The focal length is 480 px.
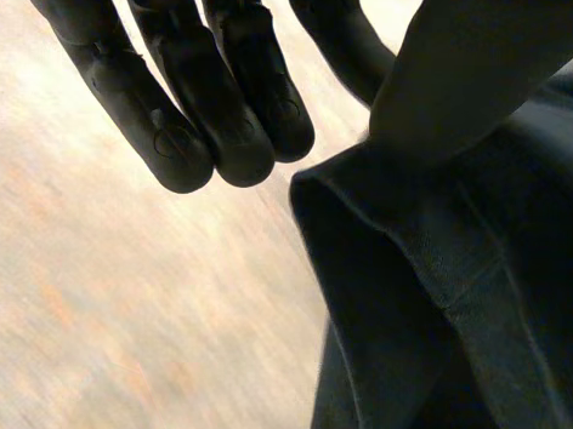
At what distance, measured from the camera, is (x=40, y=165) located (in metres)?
0.642

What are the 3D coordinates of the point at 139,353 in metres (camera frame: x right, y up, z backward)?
(-0.203, -0.191, -0.669)

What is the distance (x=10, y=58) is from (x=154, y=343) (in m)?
0.436

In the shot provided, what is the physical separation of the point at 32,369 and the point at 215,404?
0.251 meters

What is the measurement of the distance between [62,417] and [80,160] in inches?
13.74

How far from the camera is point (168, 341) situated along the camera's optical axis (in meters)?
0.675

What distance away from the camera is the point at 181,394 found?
68.8cm

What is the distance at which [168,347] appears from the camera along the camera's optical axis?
67.6 cm

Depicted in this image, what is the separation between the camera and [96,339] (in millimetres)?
658

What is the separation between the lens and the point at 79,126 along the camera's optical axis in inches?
25.58

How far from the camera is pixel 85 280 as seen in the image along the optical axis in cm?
65.3

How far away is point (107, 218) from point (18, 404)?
0.271m

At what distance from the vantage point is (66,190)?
64.7 centimetres

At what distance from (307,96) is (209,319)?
368mm

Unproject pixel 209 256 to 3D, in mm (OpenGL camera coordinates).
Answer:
(-109, -59, -685)

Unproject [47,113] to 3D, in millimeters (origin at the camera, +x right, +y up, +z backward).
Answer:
(-324, 138, -644)

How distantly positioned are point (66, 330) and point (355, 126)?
1.673ft

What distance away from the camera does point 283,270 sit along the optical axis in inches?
27.79
